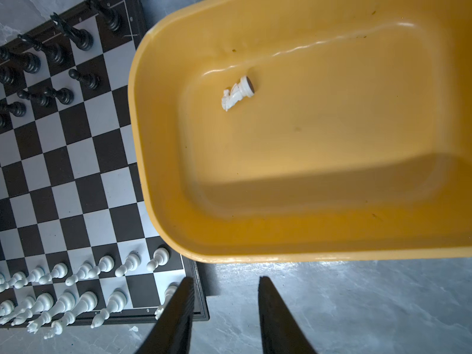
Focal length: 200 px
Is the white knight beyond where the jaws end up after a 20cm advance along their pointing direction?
No
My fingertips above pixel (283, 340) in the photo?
Yes.
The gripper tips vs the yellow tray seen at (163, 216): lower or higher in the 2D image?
In the 2D image, the gripper tips appear lower than the yellow tray seen at (163, 216).
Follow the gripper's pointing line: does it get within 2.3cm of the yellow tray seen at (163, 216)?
No
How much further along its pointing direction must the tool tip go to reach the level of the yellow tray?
6.4cm more.
